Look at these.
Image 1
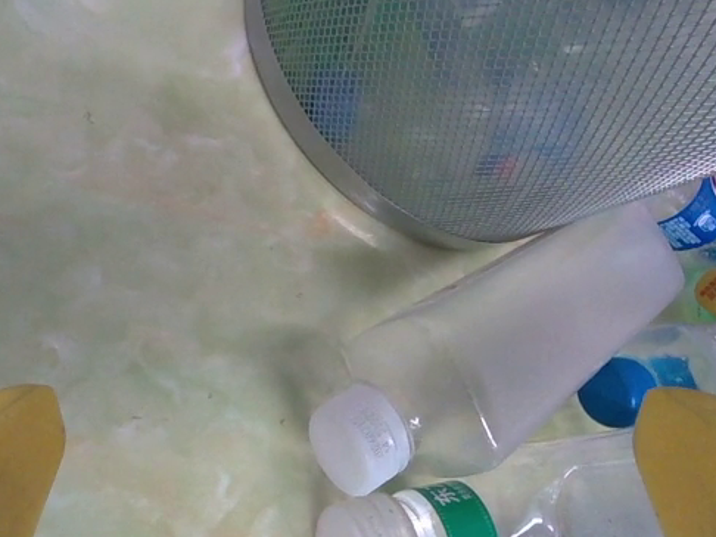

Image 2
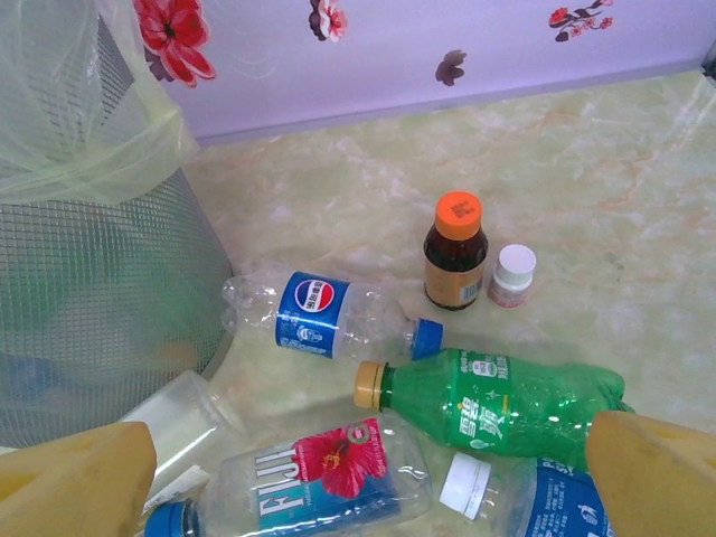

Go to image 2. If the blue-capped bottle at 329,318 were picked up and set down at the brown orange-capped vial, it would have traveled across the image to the right.
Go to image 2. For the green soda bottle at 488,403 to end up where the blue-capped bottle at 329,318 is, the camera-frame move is 92 mm to the left, 43 mm up and 47 mm forward.
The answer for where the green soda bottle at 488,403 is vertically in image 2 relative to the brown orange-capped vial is down.
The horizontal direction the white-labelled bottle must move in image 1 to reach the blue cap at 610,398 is right.
